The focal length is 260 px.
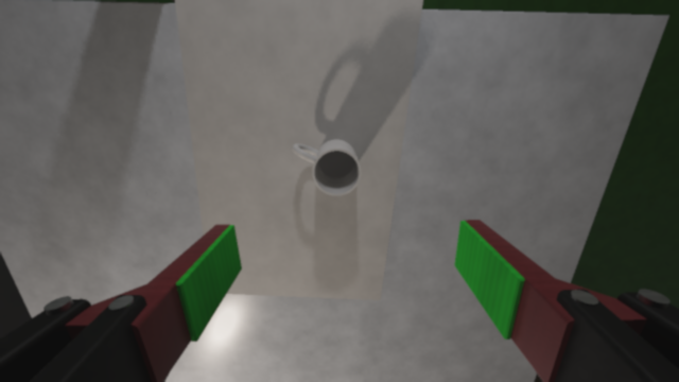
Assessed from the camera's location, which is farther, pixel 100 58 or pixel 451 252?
pixel 451 252

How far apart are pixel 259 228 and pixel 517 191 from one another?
1.498 feet

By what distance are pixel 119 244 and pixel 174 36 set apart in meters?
0.372

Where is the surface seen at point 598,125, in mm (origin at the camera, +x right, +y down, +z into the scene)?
(415, -104, 415)

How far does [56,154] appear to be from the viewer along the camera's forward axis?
41.7 cm

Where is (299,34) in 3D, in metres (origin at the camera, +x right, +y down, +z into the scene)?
(-0.056, -0.221, 0.367)

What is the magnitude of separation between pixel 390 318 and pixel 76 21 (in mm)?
707

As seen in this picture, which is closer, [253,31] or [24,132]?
[253,31]

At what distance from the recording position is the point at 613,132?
41.9cm

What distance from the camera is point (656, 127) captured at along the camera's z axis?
124.3 centimetres

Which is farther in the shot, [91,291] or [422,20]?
[91,291]

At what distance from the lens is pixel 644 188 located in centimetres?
134.3

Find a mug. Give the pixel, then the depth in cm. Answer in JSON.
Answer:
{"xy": [332, 166], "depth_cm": 42.5}

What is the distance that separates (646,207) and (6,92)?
2.359m

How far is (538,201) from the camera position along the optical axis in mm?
456

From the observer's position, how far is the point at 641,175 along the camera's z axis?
1.320 meters

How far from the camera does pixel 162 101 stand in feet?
1.290

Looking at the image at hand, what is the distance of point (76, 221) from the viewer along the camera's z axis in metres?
0.455
